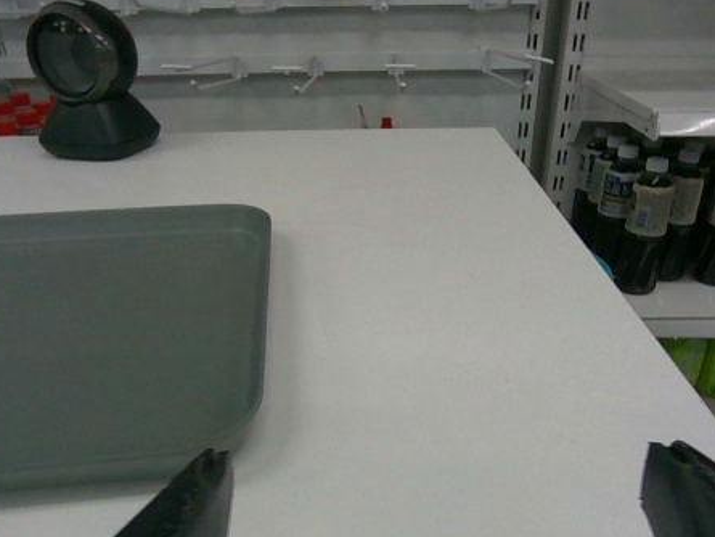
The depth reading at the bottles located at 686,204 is 98.9 centimeters.
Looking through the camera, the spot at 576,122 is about 115.8 centimeters away.
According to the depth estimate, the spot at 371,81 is 113.3 centimeters from the camera.
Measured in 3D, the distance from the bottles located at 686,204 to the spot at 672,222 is 3.4 centimeters.
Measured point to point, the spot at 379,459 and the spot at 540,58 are 101.1 centimeters apart.
